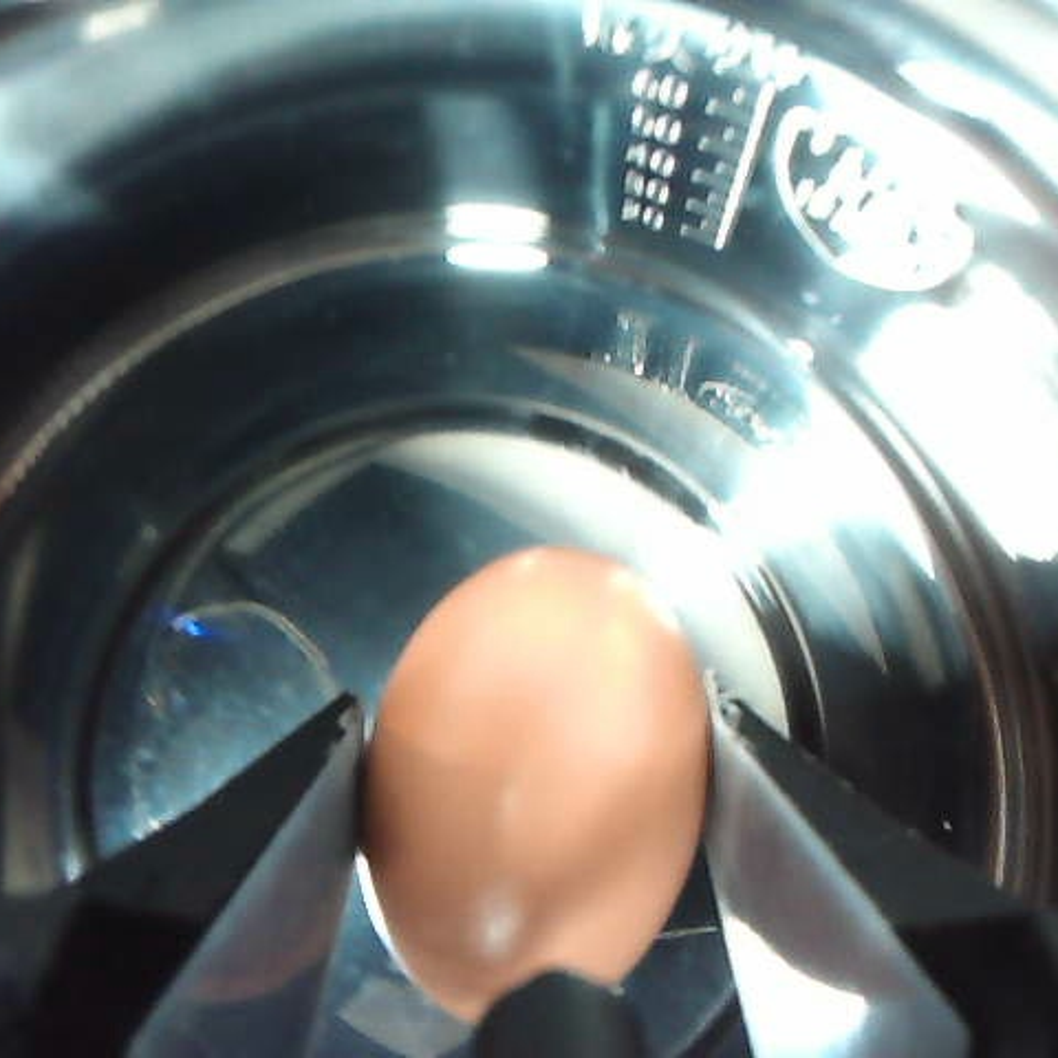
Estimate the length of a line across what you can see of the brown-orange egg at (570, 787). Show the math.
Physical size ≈ 4.0 cm
Opposite edges: (367, 775), (706, 796)
Size in pixels = √((706 − 367)² + (796 − 775)²) = 340 px
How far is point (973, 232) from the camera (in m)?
0.113
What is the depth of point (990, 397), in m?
0.128
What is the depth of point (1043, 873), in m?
0.140
